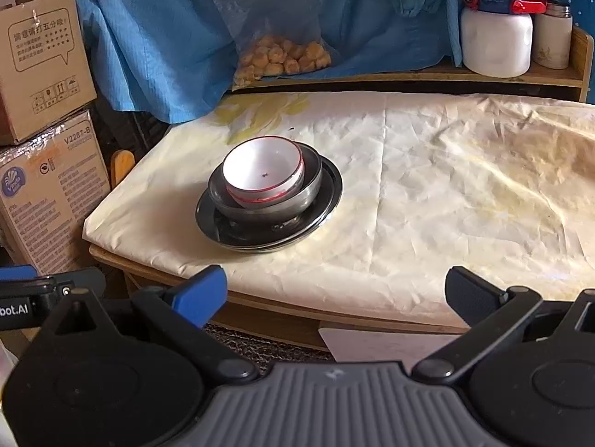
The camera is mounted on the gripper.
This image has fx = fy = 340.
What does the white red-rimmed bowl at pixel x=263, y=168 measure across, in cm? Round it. I'd say 8 cm.
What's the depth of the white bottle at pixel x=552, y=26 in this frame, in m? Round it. About 0.41 m from the camera.
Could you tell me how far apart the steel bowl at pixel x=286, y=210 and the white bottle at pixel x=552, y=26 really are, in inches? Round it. Looks like 19 in.
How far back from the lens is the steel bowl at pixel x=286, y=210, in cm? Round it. Around 33 cm.
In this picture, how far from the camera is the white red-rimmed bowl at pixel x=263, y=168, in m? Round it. About 0.36 m from the camera.
